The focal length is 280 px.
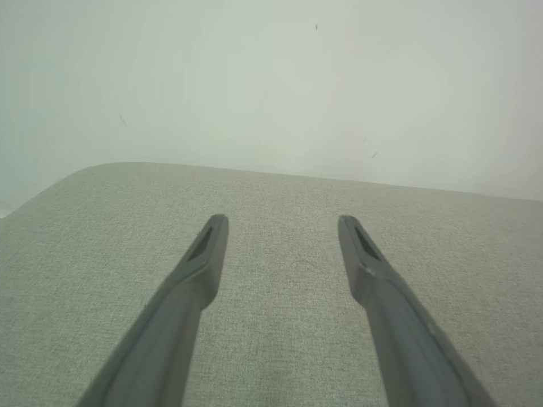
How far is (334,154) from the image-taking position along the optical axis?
656 mm

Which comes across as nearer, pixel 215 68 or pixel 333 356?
pixel 333 356

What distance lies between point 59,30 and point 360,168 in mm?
706

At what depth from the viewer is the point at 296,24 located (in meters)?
0.540

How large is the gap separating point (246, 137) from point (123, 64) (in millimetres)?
294

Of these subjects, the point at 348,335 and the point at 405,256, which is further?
the point at 405,256

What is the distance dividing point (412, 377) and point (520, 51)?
0.779 m

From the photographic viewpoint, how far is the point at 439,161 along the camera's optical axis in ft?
2.165

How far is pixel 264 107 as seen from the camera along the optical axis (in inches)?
24.00

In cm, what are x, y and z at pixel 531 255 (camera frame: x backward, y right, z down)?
(-32.0, 32.0, 6.3)

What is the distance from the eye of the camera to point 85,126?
62.9 cm

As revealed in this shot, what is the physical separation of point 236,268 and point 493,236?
34.0 centimetres

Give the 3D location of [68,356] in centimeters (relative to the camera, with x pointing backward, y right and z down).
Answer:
(-18.1, -14.2, 10.7)

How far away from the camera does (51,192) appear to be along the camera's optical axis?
38.4 centimetres

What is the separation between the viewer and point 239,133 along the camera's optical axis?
0.635 meters

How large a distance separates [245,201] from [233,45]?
368 mm

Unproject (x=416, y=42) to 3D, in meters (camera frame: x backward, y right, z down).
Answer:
(-0.550, 0.290, -0.323)

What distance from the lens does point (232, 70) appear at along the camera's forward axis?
0.578 m

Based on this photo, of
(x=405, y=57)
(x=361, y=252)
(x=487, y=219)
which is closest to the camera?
(x=361, y=252)

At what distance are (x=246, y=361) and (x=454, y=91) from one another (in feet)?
2.223

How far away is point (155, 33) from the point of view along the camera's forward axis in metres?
0.548

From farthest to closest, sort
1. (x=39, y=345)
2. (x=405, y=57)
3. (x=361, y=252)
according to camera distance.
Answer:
(x=405, y=57) > (x=39, y=345) > (x=361, y=252)

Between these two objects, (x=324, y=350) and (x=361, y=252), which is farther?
(x=324, y=350)
